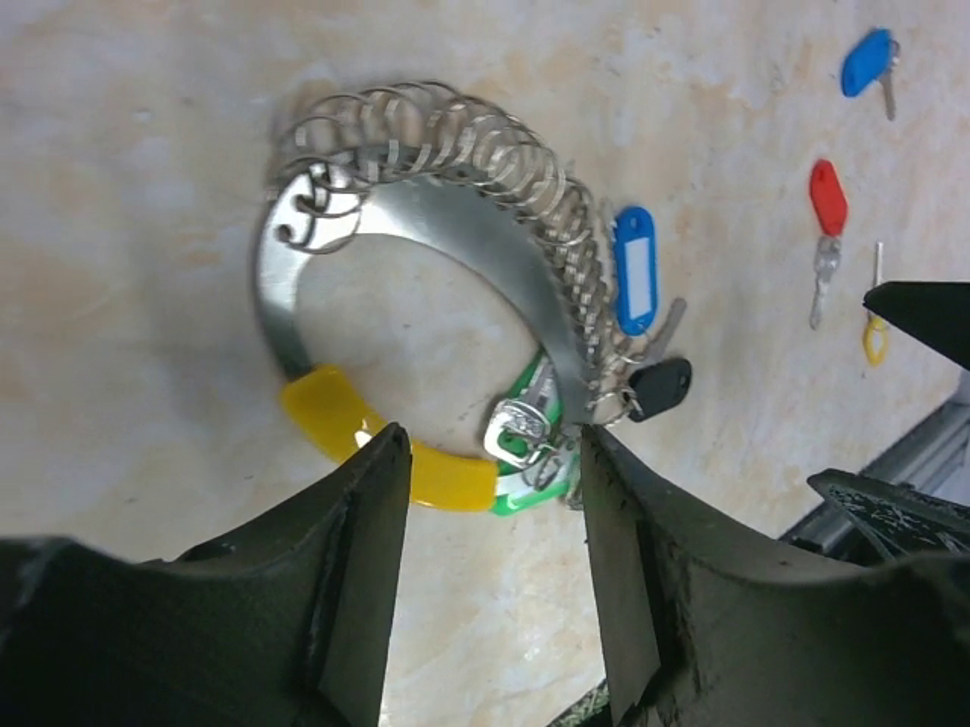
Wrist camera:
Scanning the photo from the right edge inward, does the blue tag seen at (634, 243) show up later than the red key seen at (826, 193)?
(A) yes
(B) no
(A)

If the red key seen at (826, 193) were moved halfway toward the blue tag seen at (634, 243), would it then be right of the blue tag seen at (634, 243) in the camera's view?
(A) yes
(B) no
(A)

